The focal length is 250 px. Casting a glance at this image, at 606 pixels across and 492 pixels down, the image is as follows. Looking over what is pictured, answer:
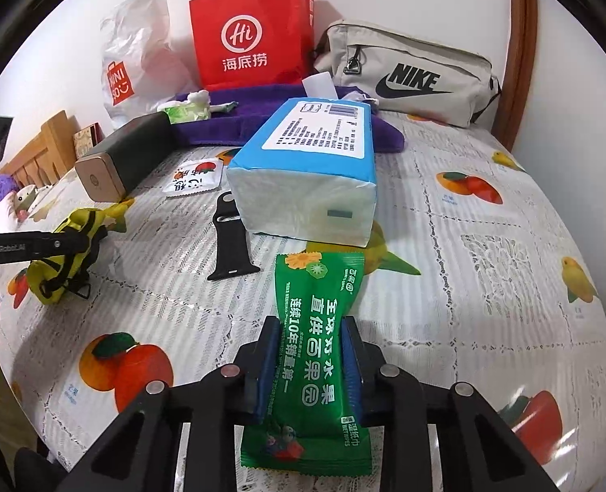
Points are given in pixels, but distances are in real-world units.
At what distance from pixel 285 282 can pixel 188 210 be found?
0.126m

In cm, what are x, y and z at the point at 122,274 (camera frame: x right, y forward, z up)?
(-14.0, 15.6, -2.0)

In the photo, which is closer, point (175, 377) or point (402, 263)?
point (175, 377)

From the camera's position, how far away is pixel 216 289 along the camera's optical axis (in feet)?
0.480

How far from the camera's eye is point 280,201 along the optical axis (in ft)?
0.490

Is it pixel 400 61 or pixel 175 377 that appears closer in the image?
pixel 175 377

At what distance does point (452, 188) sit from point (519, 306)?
140 mm

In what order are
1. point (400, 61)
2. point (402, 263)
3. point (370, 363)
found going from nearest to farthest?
1. point (370, 363)
2. point (402, 263)
3. point (400, 61)

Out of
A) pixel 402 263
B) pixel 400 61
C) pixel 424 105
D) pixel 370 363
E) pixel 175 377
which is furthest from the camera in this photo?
pixel 424 105

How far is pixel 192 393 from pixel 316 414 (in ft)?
0.167

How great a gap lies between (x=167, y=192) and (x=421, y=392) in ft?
0.855

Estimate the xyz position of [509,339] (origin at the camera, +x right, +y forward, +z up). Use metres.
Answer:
(0.129, 0.108, -0.057)

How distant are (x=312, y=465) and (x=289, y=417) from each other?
2.3cm

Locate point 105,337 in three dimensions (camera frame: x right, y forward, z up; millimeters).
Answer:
(-134, 120, -59)

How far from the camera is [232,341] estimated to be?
123mm

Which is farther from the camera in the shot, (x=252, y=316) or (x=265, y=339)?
(x=252, y=316)

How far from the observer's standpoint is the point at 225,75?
1.356ft

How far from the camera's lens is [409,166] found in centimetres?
24.6

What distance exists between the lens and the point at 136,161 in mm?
235

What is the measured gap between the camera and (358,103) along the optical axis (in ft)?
0.719

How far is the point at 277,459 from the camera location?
0.229 feet

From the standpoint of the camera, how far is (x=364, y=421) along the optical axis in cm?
6.1

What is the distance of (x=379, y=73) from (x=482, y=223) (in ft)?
1.084
